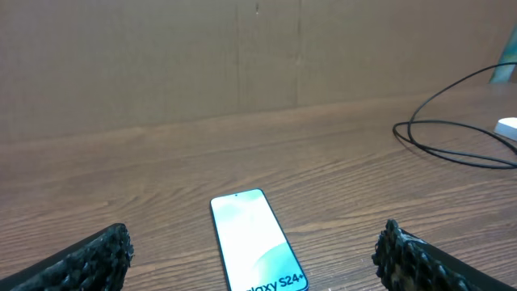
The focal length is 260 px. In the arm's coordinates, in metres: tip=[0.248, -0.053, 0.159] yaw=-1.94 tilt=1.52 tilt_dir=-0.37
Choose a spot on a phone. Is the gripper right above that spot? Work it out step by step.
Phone: pixel (262, 267)
Going straight down, the gripper lands: below the picture
Offset right in the picture ≈ 0.005 m
Offset up in the picture ≈ 0.106 m
Picture right, in the arm's axes = (cos(yaw), sin(yaw)) = (cos(-1.94), sin(-1.94)) = (-0.361, -0.933)
Picture up, in the arm's axes = (-sin(yaw), cos(yaw)) = (0.933, -0.361)
Move = offset right × picture right + offset up × picture up = 0.005 × (-0.361, -0.933) + 0.106 × (0.933, -0.361) = (0.097, -0.043) m
Target = tip + move = (0.248, -0.053) + (0.097, -0.043) = (0.345, -0.096) m
Length of the move = √(0.097² + (-0.043)²) = 0.106 m
Lined up (within 0.02 m)? 0.106 ≥ 0.02, so no
